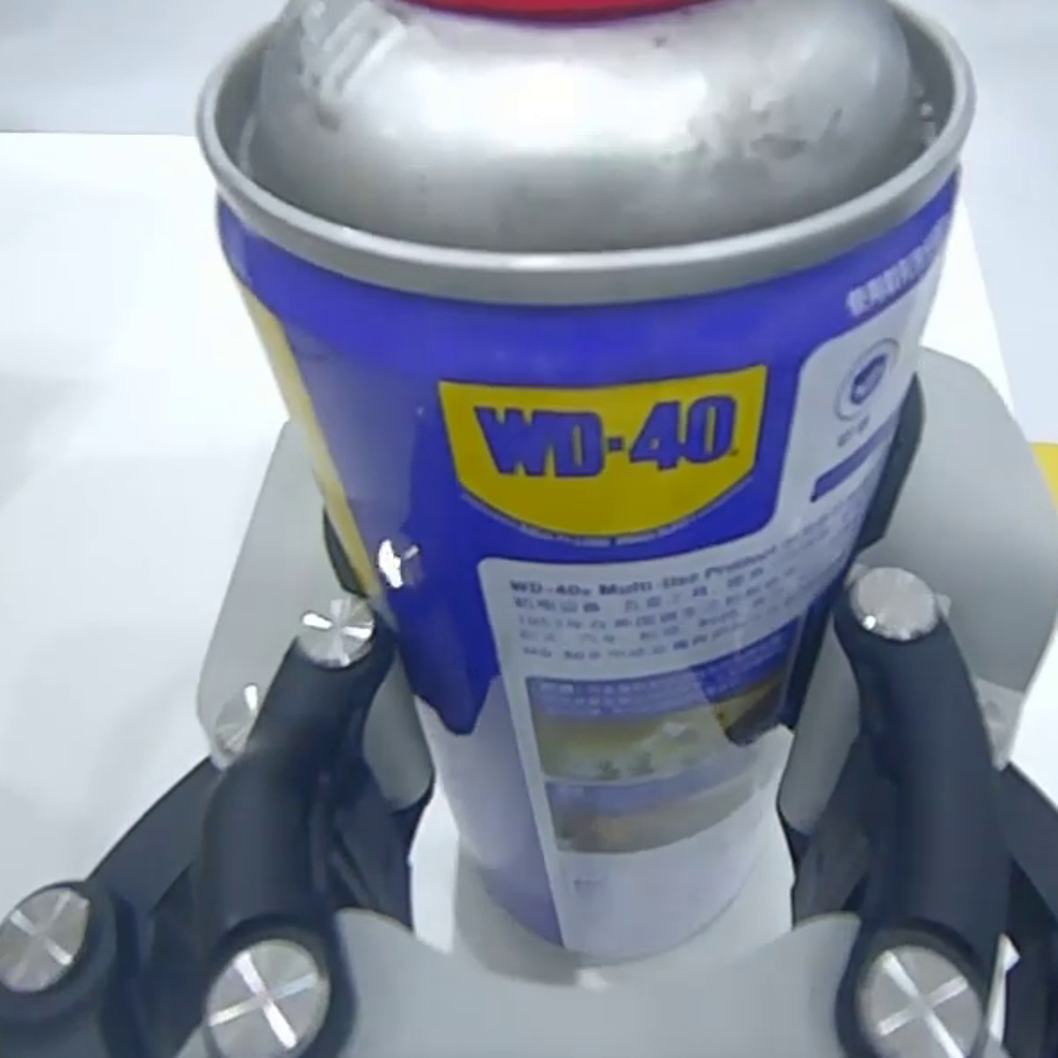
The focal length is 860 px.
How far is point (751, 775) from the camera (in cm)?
10.8
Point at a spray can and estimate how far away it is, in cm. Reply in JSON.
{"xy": [591, 173], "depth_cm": 5.9}
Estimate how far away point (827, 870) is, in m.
0.083
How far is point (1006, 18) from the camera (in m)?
1.952
